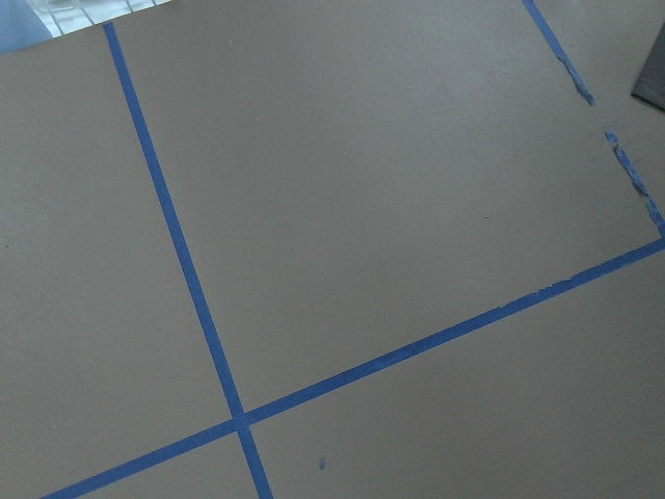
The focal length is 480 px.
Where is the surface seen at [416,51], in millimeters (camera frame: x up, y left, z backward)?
(196, -81, -472)

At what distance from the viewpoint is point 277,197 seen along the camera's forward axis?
43.2 centimetres

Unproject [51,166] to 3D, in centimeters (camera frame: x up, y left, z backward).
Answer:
(7.7, 25.4, -43.6)

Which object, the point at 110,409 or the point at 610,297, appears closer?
the point at 110,409

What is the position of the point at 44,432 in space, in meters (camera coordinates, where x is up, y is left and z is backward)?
(-0.143, 0.228, -0.380)

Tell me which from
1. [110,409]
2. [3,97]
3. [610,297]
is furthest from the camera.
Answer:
[3,97]

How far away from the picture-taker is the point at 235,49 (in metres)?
0.47

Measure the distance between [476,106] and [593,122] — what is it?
11.2 cm

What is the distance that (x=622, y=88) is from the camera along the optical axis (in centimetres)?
46.6

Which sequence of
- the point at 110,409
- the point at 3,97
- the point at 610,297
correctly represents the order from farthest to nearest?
the point at 3,97
the point at 610,297
the point at 110,409

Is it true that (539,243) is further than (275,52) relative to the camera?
No

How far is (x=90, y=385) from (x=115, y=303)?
0.07 m

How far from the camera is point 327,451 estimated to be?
0.38 meters

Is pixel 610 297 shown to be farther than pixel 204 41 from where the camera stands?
No

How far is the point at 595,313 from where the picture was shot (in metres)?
0.41

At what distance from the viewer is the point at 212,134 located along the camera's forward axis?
44.6cm

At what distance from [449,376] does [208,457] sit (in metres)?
0.20

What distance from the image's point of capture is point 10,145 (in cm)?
44.0

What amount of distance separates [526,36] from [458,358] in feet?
1.06

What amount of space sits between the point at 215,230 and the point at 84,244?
0.11 m

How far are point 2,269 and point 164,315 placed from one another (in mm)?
147

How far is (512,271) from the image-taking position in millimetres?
419

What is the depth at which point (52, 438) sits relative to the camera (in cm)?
38.0
